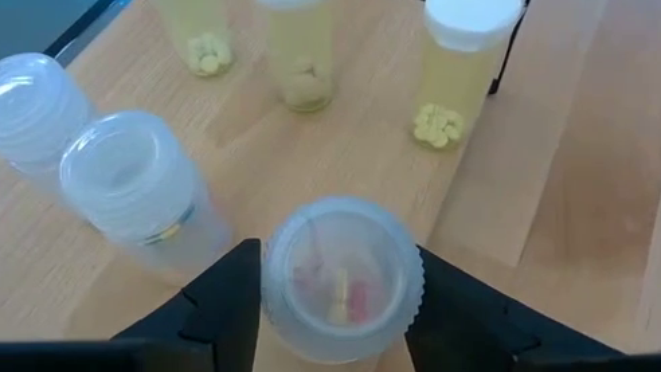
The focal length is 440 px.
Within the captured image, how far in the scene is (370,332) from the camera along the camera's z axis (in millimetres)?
88

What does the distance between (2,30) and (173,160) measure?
7.062ft

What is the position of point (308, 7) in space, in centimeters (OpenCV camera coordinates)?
(-0.8, -6.0, 14.5)

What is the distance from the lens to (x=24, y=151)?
0.414 feet

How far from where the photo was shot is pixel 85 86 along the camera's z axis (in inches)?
8.05

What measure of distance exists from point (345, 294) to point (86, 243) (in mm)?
123

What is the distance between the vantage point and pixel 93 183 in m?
0.107

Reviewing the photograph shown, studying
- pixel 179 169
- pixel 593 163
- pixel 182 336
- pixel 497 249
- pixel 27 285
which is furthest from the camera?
pixel 593 163

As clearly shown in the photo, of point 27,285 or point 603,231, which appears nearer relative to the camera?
point 27,285

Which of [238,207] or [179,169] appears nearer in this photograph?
[179,169]

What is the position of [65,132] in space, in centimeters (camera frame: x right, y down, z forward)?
(-8.3, -1.7, 12.9)

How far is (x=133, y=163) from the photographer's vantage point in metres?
0.111

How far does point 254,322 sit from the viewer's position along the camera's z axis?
76 millimetres

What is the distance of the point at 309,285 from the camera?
3.58 inches

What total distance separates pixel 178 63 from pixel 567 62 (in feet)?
0.713

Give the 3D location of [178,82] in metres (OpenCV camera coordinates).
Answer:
(-0.073, -0.049, 0.202)

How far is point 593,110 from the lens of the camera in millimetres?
242

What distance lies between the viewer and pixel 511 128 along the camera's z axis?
0.239m

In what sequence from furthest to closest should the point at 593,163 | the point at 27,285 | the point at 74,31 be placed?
the point at 74,31, the point at 593,163, the point at 27,285

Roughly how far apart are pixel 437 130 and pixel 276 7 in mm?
78

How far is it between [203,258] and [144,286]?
0.088 feet

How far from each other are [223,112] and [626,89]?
21.7 centimetres

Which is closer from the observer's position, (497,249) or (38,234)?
(38,234)
